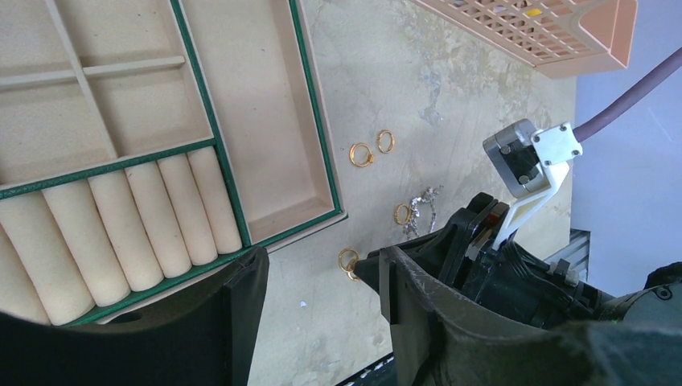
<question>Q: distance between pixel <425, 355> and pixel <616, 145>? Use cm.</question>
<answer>66.5 centimeters</answer>
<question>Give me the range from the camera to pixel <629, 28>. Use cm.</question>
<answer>43.1 centimeters</answer>
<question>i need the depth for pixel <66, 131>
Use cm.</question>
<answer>16.1 centimeters</answer>
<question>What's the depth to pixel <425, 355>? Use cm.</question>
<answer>7.9 centimeters</answer>
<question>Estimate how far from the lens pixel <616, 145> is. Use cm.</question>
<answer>57.0 centimeters</answer>
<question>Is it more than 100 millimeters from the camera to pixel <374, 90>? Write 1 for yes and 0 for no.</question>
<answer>1</answer>
